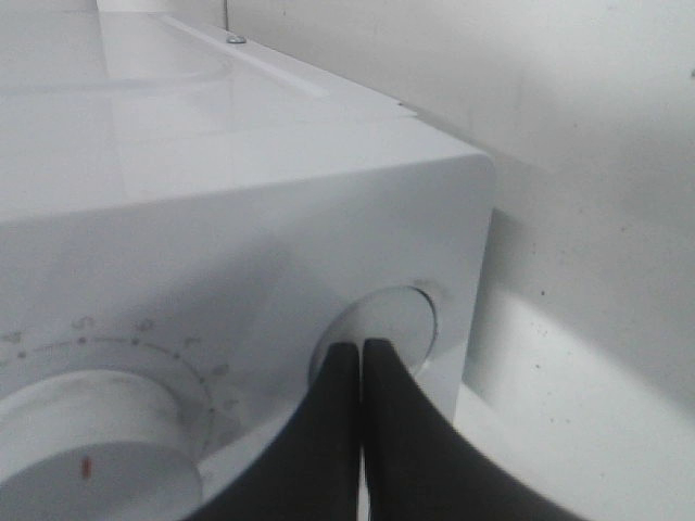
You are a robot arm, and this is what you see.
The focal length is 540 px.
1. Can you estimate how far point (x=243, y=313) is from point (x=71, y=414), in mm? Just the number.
32
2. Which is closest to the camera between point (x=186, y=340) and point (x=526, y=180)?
point (x=186, y=340)
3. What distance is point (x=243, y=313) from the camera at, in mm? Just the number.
101
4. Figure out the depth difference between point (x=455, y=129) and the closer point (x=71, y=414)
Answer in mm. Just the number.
73
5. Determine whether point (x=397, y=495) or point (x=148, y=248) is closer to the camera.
point (x=397, y=495)
